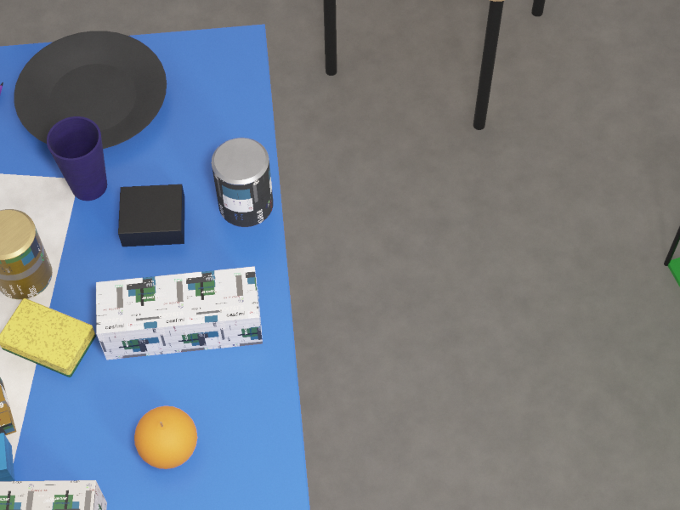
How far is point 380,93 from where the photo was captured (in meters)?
2.932

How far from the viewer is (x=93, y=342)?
5.187 feet

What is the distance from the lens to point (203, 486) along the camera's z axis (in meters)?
1.481

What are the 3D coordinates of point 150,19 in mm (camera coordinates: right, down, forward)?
(-468, -581, 3056)

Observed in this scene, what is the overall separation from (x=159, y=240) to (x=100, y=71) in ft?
1.024

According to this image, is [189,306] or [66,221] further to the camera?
[66,221]

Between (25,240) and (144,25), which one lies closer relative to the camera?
(25,240)

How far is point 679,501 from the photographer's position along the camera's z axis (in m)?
2.413

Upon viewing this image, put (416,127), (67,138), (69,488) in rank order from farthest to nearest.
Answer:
(416,127)
(67,138)
(69,488)

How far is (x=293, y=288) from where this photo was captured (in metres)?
2.663

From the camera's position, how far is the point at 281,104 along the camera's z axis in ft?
9.573

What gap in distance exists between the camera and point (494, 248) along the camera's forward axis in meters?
2.710

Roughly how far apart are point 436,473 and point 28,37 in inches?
57.89

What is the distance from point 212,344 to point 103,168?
11.44 inches

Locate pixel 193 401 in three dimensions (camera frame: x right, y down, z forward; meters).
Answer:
(-0.182, 0.182, 1.538)

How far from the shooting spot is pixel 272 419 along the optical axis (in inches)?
60.01

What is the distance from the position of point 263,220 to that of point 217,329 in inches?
7.83
